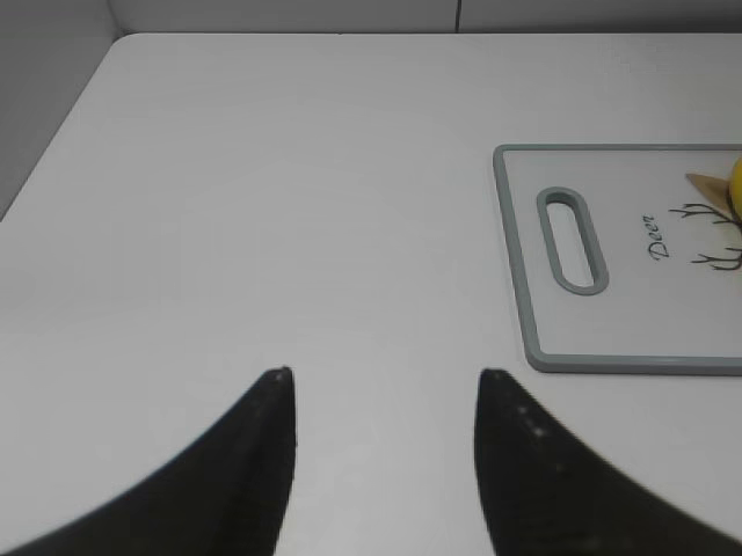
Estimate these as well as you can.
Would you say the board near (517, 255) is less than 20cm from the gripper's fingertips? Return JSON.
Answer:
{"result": false}
